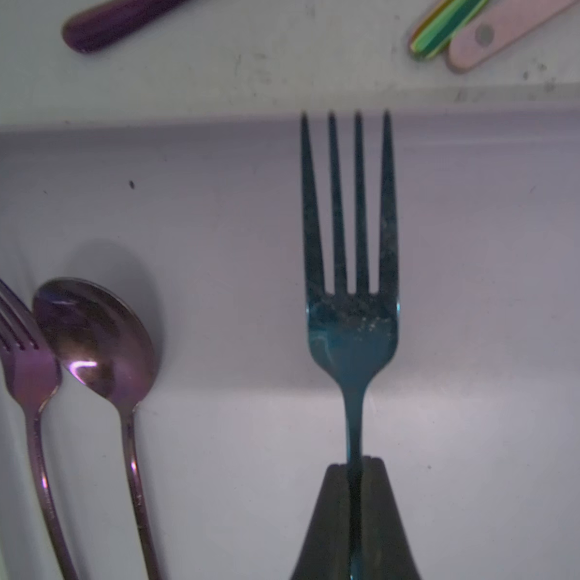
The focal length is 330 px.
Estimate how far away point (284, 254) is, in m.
0.123
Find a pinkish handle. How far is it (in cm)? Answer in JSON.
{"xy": [89, 25], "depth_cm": 11.1}
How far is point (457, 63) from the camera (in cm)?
11.0
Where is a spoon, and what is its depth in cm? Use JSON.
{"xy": [95, 335], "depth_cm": 11.8}
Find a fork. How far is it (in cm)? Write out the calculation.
Location: (350, 321)
Opposite edges: (309, 347), (397, 345)
Size in pixels = sqrt((397 - 309)^2 + (347 - 345)^2) = 88 px
True size ≈ 2.3 cm
Depth = focal length * true size / size in pixels = 330 * 2.3 / 88 = 8.6 cm
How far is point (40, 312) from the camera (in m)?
0.118
